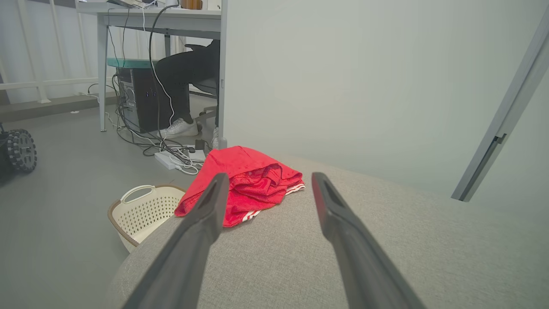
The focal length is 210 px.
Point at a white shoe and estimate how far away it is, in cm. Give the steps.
Location: (182, 129)
Opposite edges: (160, 129), (197, 126)
Span in the image = sqrt((197 - 160)^2 + (129 - 126)^2) = 37 px
Actual span ≈ 27.4 cm
Depth = focal length * actual span / span in the image = 210 * 27.4 / 37 = 155.5 cm
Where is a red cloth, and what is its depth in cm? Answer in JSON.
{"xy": [263, 179], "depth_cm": 38.4}
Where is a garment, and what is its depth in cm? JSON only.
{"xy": [187, 68], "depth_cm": 139.1}
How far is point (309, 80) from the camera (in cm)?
78.1
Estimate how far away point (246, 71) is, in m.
0.853
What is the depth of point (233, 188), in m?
0.369
